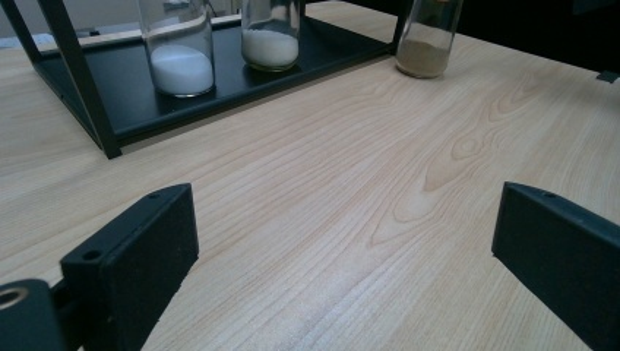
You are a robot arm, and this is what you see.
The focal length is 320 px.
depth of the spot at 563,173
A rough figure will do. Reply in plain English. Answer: From where the picture was taken, the spot at 563,173 is about 271 mm away.
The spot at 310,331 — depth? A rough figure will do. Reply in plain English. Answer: The picture puts the spot at 310,331 at a depth of 156 mm.
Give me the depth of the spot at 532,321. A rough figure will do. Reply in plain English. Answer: The spot at 532,321 is at a depth of 167 mm.
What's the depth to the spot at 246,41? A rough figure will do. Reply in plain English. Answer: Seen from the camera, the spot at 246,41 lies at a depth of 362 mm.
